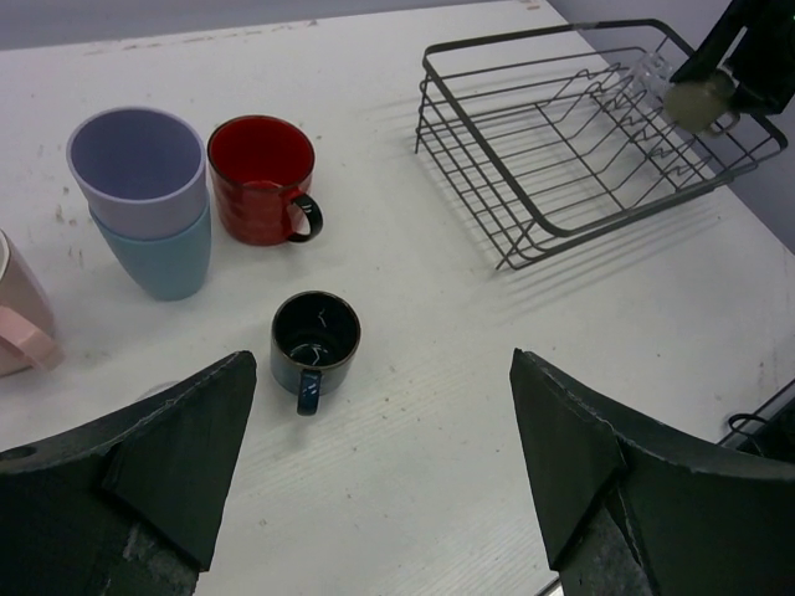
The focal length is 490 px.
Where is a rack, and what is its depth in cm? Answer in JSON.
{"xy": [559, 149], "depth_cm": 63.9}
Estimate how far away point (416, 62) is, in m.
0.659
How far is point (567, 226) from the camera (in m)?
0.572
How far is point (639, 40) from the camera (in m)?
0.774
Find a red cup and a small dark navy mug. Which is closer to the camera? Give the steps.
Red cup: pixel (261, 155), depth ≈ 45.5 cm
Small dark navy mug: pixel (316, 332), depth ≈ 40.4 cm
Compare the depths: 40.4 < 45.5
Answer: small dark navy mug
